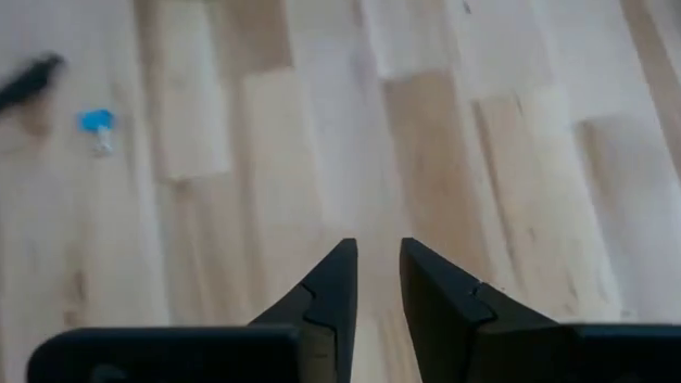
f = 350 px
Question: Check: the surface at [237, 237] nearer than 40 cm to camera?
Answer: Yes

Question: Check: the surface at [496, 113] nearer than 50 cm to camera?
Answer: Yes

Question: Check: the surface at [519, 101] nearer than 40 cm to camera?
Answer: Yes

